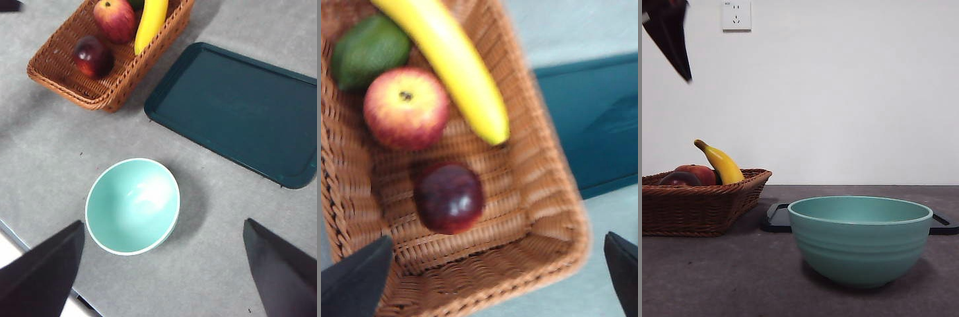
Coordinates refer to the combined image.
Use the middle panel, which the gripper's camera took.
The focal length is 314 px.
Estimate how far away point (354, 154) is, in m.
0.272
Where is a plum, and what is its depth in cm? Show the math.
Pixel: (449, 197)
Edge pixels: (448, 161), (448, 234)
Span in pixels = 234 − 161 = 73 px
Real span ≈ 5.9 cm
Depth = focal length × real span / span in pixels = 314 × 5.9 / 73 = 25.4 cm
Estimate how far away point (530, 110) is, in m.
0.296
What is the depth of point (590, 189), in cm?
34.6
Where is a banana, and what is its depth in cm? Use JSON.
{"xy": [449, 62], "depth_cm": 28.3}
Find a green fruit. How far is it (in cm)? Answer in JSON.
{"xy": [370, 48], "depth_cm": 27.2}
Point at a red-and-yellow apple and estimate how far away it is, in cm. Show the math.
Pixel: (405, 107)
Edge pixels: (364, 103), (448, 113)
Span in pixels = √((448 − 364)² + (113 − 103)²) = 85 px
Real span ≈ 6.7 cm
Depth = focal length × real span / span in pixels = 314 × 6.7 / 85 = 24.8 cm
